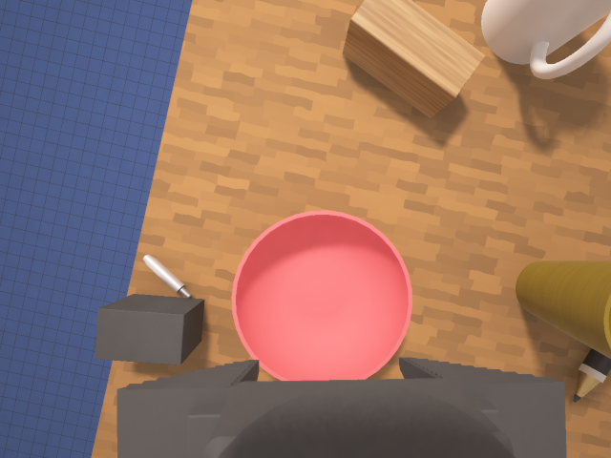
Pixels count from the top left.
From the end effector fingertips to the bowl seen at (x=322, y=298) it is 0.114 m.
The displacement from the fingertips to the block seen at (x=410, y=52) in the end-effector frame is 0.067 m right, 0.196 m up and 0.071 m forward.
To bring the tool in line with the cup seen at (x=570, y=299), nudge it right.
